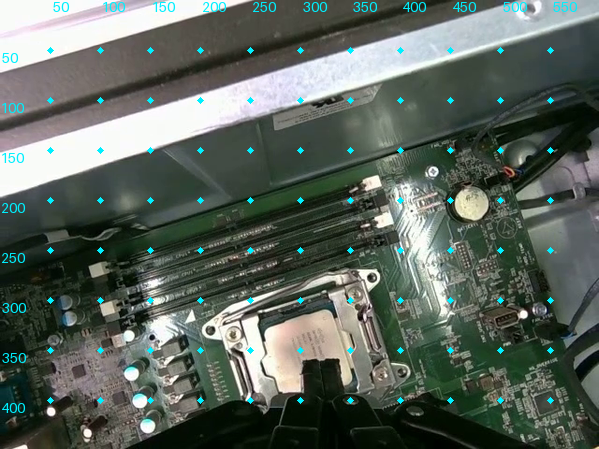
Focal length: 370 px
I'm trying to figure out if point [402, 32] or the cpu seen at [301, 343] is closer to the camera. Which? point [402, 32]
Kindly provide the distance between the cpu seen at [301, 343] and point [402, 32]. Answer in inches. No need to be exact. 7 in
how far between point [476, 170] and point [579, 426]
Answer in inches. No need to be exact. 6 in
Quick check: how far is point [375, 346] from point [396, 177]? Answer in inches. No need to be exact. 4 in
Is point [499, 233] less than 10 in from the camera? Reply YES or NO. YES
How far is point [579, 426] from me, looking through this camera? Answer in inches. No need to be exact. 8 in
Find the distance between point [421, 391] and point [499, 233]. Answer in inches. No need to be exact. 4 in
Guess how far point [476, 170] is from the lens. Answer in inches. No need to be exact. 9 in
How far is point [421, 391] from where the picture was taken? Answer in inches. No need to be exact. 8 in
